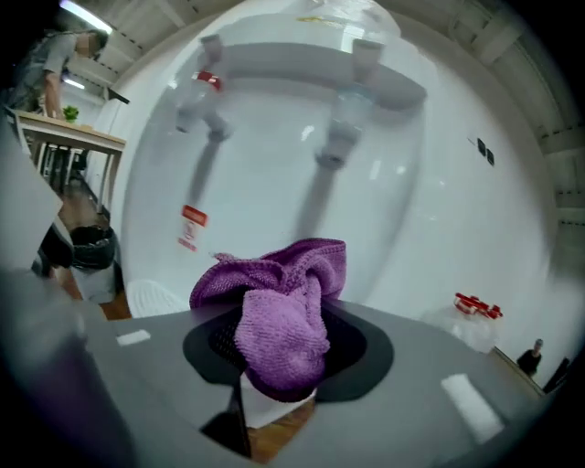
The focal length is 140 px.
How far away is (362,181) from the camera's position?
0.103 meters

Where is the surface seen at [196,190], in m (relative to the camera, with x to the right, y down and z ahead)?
(-0.091, -0.038, 0.117)

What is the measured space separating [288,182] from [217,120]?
0.087 metres

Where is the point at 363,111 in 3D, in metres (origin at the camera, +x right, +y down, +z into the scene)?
(0.067, -0.110, 0.096)

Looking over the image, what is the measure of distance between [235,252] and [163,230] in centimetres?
9.8

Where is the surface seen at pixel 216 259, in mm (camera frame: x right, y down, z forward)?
(-71, 28, 121)

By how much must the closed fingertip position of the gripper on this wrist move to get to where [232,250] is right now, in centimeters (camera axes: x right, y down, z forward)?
(-4.6, -3.4, 1.3)

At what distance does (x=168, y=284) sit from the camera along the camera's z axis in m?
0.132

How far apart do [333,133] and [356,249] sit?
0.332ft

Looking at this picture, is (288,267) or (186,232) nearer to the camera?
(288,267)

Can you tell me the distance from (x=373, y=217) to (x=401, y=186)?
1.54 inches

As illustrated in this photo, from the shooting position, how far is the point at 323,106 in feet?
0.327

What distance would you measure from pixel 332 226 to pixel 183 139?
0.179 metres

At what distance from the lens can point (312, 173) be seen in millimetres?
107

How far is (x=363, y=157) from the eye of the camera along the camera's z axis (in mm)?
101

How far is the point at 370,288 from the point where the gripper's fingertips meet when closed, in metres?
0.079

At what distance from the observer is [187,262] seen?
125mm

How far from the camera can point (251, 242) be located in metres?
0.117

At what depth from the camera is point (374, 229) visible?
10.5 cm

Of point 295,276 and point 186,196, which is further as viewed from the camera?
point 186,196

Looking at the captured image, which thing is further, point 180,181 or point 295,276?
point 180,181

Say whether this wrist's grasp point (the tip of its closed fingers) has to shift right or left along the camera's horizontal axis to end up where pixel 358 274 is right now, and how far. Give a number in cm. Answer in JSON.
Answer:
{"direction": "right", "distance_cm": 6.6}

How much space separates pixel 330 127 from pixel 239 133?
0.271 feet

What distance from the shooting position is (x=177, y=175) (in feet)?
0.384
